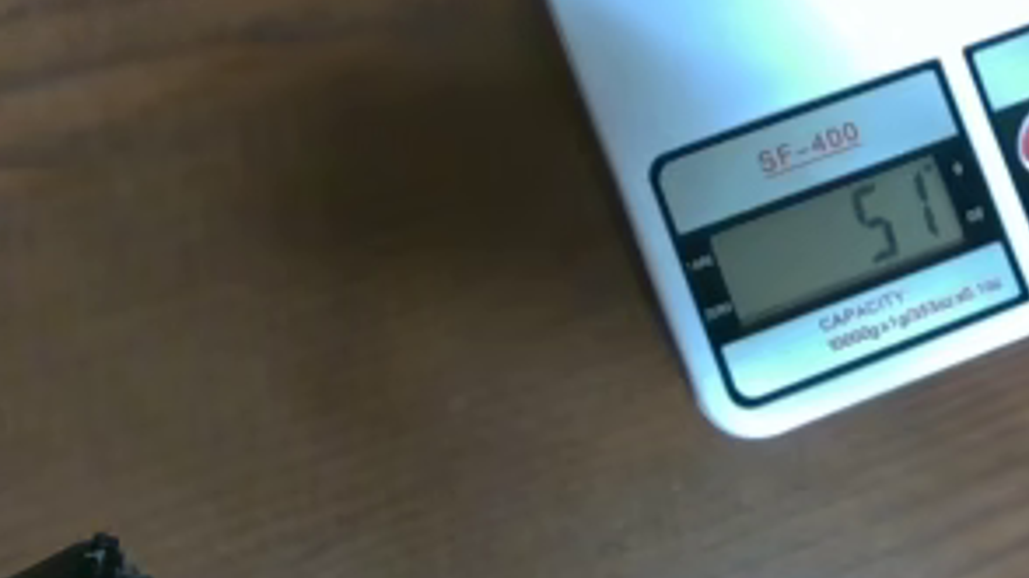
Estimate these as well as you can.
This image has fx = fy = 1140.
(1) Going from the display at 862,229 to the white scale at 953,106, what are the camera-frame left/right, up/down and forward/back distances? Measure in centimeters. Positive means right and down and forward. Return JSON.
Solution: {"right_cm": 2.0, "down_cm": -2.6, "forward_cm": 0.5}
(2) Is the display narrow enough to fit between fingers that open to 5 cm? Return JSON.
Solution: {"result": true}
